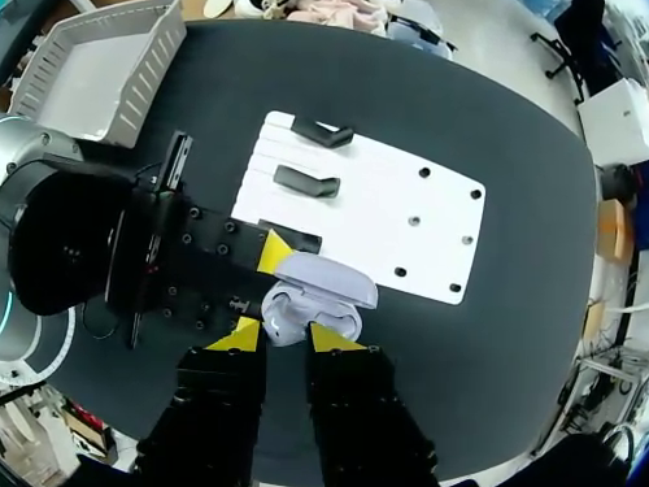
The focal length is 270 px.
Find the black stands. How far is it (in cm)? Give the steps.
Location: (306, 179)
Opposite edges: (275, 175), (338, 190)
Span in the image = sqrt((338 - 275)^2 + (190 - 175)^2) = 65 px
Physical span: about 6.6 cm
Depth = focal length * physical span / span in the image = 270 * 6.6 / 65 = 27.4 cm
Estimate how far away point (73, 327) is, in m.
0.23
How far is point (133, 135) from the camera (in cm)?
31.7
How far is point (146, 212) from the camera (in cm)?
13.0
